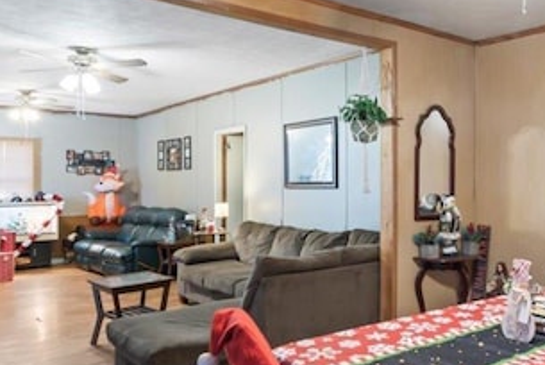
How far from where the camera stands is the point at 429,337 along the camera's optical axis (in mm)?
1740

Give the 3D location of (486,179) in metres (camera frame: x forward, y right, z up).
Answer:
(4.08, 1.73, 0.02)

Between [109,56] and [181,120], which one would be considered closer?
[109,56]

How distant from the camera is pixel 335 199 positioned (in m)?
5.20

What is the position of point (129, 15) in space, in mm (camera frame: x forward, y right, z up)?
(4120, -959, 1179)

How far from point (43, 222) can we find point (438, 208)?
22.5 feet

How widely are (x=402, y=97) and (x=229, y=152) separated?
4094mm

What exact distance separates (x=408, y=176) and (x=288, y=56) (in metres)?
1.91

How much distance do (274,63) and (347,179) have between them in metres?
1.39

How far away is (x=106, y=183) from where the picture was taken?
9.34 m

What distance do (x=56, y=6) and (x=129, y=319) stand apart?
215cm

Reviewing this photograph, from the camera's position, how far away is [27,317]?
565 cm

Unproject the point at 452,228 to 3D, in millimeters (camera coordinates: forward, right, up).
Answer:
(3749, 1321, -334)

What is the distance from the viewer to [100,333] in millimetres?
4868

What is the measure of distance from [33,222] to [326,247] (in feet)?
18.4

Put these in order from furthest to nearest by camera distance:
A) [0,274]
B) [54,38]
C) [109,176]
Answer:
[109,176], [0,274], [54,38]

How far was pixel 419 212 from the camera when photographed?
12.6ft

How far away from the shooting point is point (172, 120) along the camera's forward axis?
8791 millimetres

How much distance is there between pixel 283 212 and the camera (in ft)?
19.9

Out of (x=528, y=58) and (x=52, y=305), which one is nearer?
(x=528, y=58)

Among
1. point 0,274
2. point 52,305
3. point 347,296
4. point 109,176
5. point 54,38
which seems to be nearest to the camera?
point 347,296

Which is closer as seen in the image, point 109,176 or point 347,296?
point 347,296

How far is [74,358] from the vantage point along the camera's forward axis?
4.27 m
